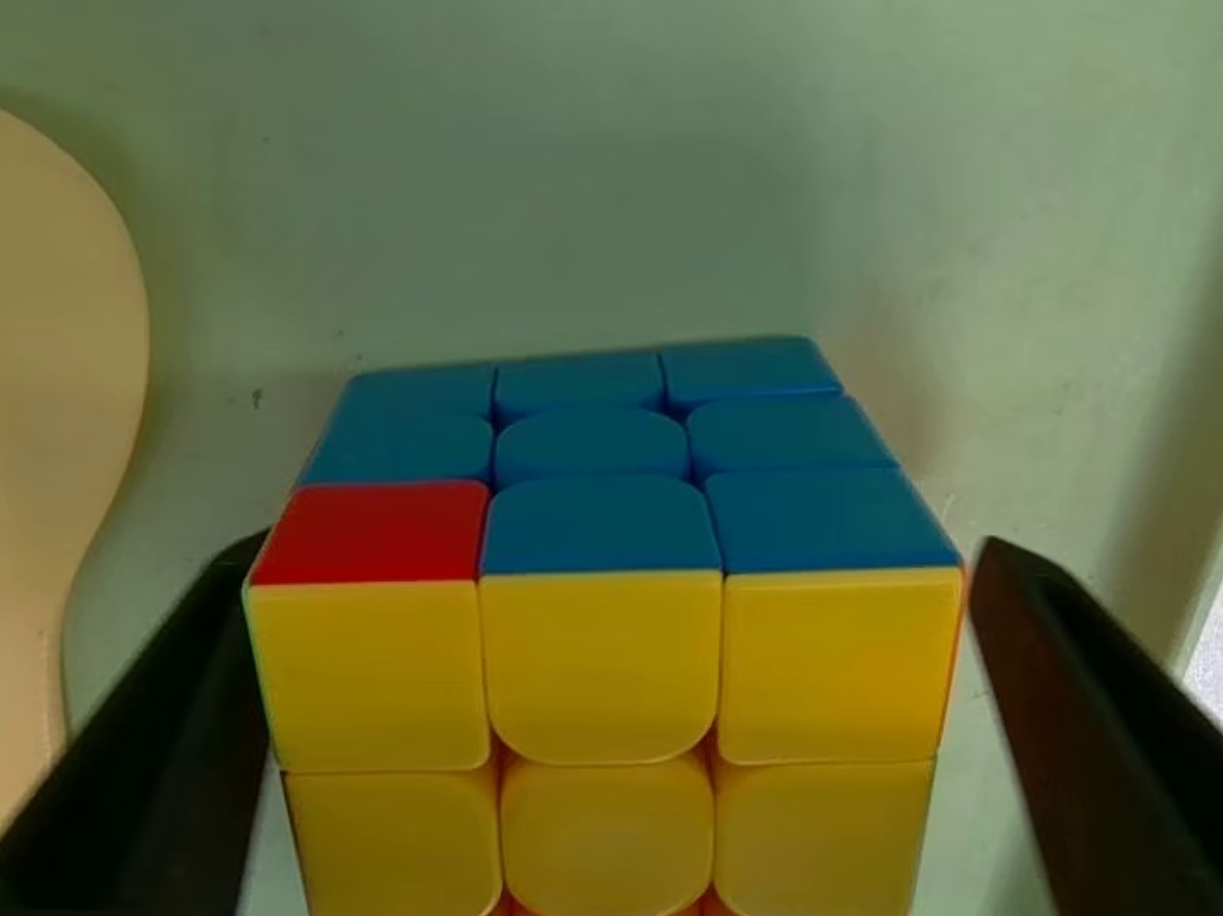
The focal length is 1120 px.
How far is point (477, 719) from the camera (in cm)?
8.4
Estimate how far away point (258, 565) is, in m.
0.082
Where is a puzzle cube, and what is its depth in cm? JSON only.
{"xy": [606, 580], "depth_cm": 7.8}
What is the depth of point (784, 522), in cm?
8.4
